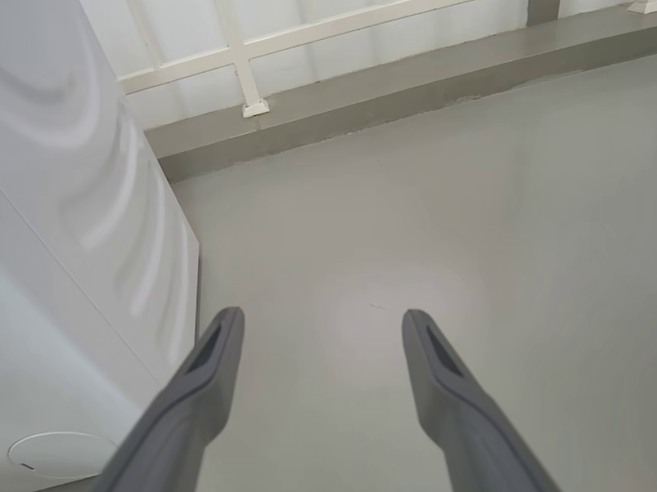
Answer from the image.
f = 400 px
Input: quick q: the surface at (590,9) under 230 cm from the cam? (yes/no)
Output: yes
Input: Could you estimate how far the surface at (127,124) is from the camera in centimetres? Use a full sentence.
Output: In camera coordinates, the surface at (127,124) has a depth of 52.0 cm.
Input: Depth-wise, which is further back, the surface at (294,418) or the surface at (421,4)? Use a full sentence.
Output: Comparing the surface at (421,4) and the surface at (294,418), the more distant object is the surface at (421,4).
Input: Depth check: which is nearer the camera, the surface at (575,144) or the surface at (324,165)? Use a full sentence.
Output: Between the surface at (575,144) and the surface at (324,165), the one more in the foreground is the surface at (575,144).
